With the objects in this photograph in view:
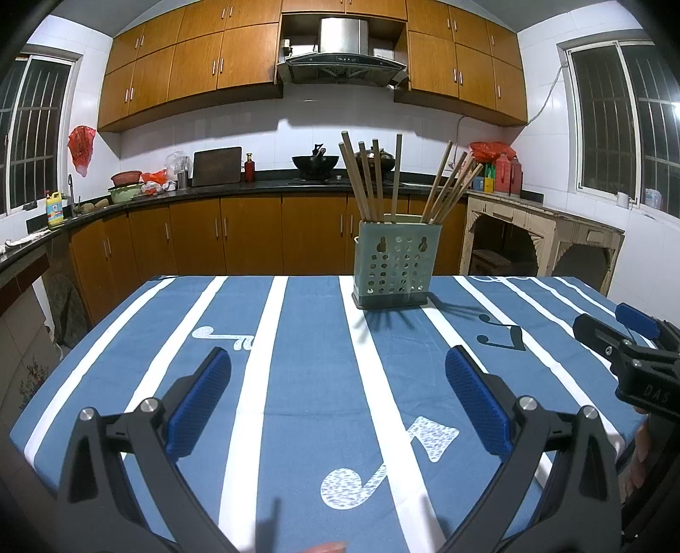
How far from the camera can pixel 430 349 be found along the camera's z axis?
324 mm

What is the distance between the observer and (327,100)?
170.4 centimetres

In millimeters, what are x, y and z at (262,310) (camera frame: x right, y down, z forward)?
(-124, 53, 405)

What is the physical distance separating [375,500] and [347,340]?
0.22 m

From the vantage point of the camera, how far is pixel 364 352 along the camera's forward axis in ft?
1.05

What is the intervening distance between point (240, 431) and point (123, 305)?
0.37 metres

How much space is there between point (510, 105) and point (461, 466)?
2.39 m

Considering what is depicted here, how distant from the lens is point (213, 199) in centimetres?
138.9

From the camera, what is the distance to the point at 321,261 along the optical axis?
1.61 metres

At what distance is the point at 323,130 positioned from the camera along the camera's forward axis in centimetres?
179.8

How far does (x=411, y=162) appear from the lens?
1.94 metres

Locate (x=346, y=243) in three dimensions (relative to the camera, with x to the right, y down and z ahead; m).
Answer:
(0.042, -0.203, 1.579)

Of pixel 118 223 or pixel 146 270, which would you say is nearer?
pixel 118 223

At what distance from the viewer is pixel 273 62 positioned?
1.25 metres

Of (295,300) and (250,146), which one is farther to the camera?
(250,146)

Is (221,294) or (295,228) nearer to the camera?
(221,294)

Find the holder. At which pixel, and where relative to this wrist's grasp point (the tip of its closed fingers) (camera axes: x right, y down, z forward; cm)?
(395,264), offset (8.9, -5.5, 27.4)

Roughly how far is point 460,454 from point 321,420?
0.440 ft
